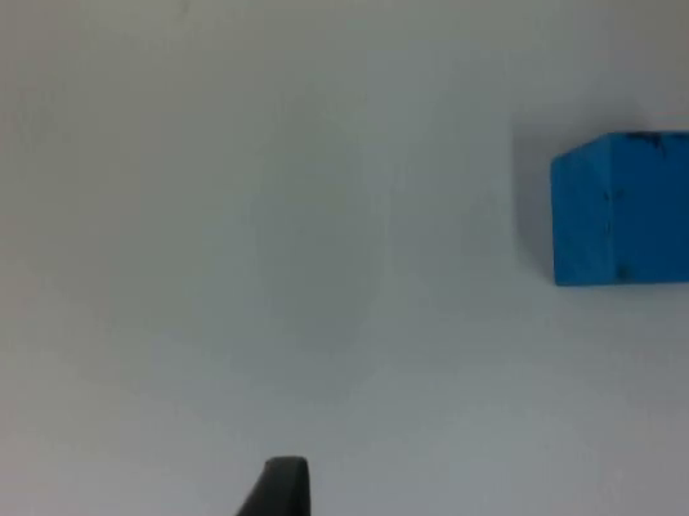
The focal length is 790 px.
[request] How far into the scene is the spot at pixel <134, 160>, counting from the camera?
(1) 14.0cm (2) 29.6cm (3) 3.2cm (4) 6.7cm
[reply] 2
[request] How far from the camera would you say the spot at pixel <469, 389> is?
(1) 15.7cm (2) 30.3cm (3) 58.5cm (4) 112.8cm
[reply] 2
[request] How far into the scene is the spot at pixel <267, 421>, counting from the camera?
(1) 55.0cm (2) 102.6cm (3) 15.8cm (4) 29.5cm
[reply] 4
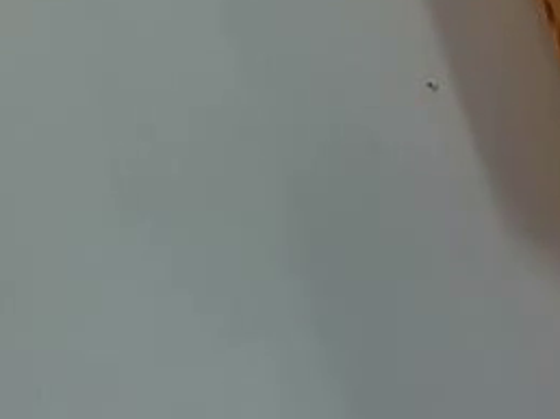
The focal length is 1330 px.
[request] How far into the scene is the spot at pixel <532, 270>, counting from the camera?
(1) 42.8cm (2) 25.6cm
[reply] 1
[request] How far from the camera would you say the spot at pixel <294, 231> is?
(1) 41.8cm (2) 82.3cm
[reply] 1
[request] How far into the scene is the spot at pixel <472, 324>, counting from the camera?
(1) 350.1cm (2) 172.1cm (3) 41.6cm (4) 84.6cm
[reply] 3
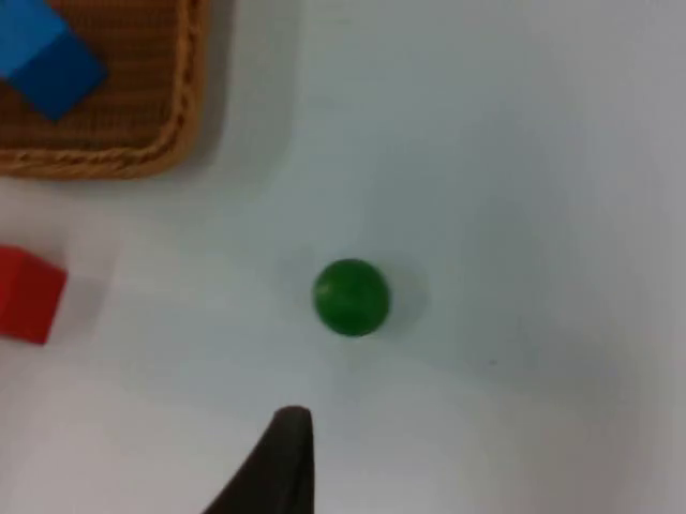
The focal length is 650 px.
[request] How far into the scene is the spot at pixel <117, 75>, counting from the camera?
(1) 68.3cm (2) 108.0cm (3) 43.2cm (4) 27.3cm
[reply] 3
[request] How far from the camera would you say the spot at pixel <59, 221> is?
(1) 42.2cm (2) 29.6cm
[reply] 1
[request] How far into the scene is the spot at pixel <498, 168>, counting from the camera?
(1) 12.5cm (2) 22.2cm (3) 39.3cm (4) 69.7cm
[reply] 3
